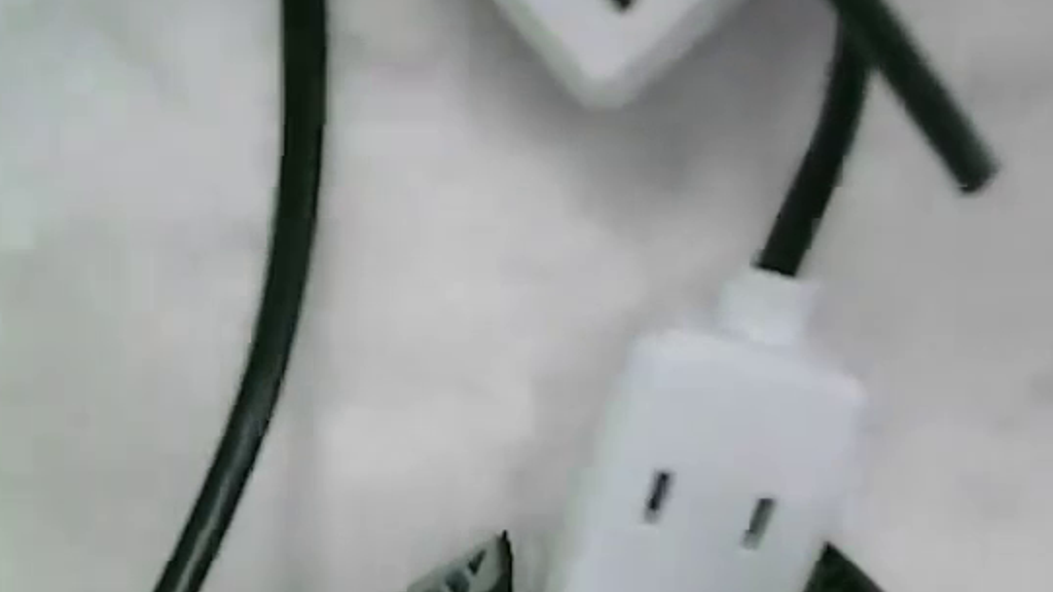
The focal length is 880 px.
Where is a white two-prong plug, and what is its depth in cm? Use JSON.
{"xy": [689, 540], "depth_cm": 10.3}
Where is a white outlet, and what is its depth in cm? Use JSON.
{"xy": [608, 6], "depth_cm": 8.1}
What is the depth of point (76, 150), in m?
0.110
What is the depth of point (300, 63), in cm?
10.1
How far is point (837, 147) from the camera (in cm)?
10.0
